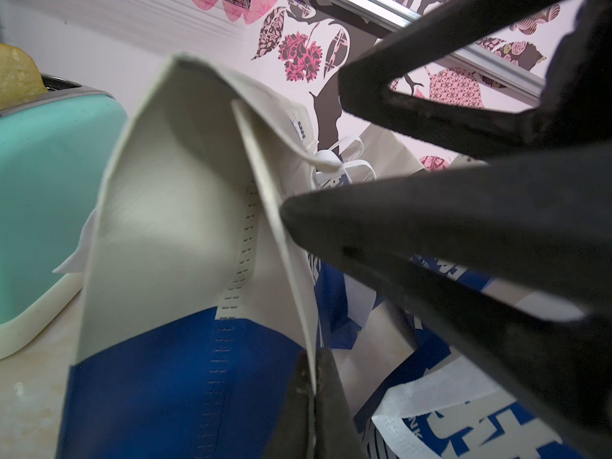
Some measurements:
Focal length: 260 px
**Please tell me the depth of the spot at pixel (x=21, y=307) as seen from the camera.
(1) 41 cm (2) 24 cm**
2

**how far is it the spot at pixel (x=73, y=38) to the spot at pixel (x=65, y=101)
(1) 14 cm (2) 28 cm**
2

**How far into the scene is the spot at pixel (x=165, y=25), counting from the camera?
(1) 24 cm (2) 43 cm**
2

